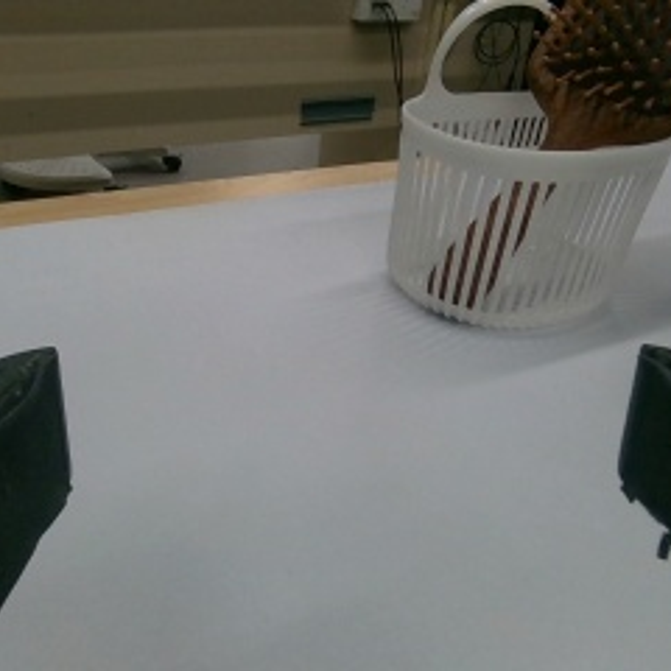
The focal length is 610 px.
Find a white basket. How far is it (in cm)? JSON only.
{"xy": [521, 211], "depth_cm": 26.5}
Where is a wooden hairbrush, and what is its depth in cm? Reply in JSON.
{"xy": [647, 65], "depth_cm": 26.8}
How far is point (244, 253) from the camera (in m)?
0.366
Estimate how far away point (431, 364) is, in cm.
28.1
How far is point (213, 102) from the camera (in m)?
1.443
